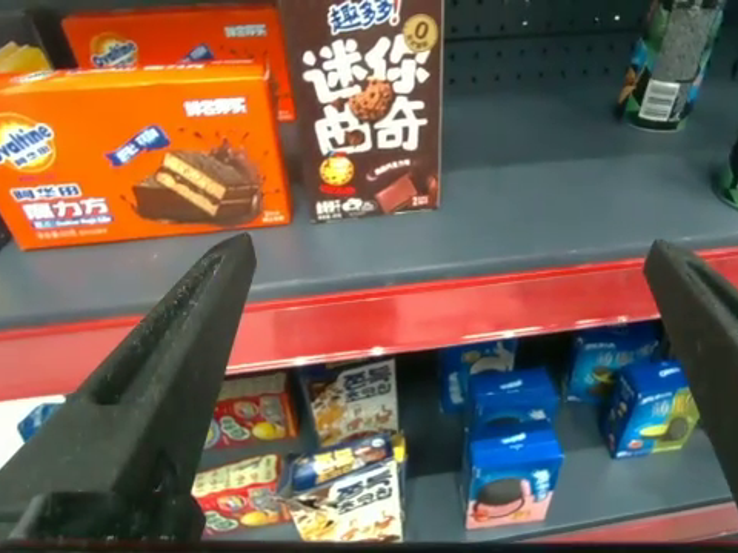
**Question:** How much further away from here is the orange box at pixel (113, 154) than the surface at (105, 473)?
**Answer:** roughly 0.239 m

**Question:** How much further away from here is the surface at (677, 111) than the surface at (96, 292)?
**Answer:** roughly 0.132 m

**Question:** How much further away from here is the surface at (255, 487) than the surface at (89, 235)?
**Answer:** roughly 0.214 m

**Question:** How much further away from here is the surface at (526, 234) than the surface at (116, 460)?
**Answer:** roughly 0.263 m

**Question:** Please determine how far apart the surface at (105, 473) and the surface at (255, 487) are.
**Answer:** roughly 0.527 m

